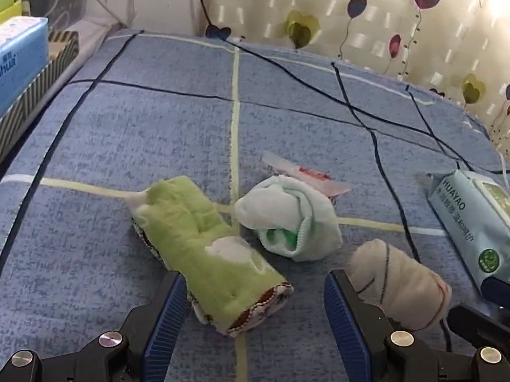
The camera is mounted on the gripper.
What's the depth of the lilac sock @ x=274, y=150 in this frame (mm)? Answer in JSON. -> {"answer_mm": null}
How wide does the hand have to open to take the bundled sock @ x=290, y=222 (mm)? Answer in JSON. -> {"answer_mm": 69}
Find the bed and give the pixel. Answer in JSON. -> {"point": [306, 114]}
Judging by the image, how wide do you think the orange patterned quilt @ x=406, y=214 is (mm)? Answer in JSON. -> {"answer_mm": null}
